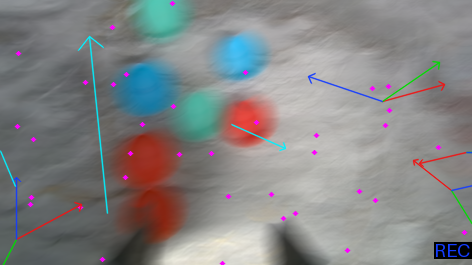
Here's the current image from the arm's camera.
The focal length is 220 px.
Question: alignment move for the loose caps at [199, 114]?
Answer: Left by 0.8 centimetres; up by 3.1 centimetres.

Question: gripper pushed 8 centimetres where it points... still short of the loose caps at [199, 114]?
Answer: No.

